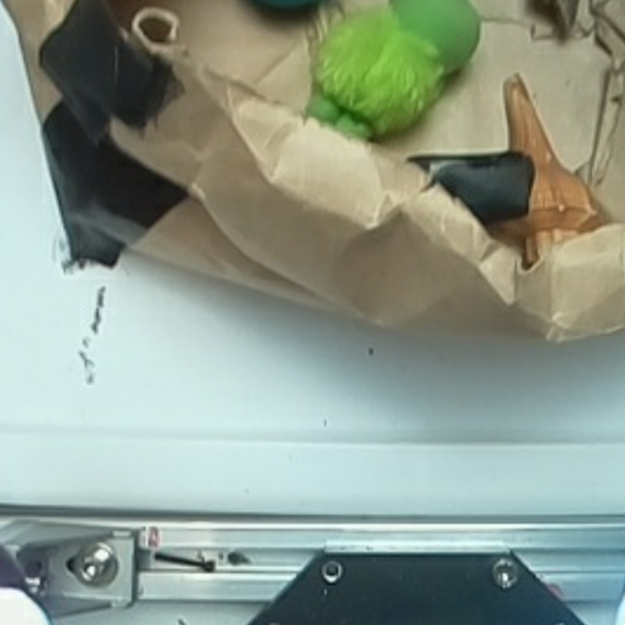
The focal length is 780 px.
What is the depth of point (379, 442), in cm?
29.0
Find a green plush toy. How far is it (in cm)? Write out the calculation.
Location: (386, 62)
Edges: (351, 16), (434, 99)
Size in pixels = √((434 − 351)² + (99 − 16)²) = 117 px
True size ≈ 4.1 cm
Distance from the camera = focal length × true size ÷ size in pixels = 780 × 4.1 ÷ 117 = 27.3 cm
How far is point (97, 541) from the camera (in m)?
0.289
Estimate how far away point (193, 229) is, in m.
0.235
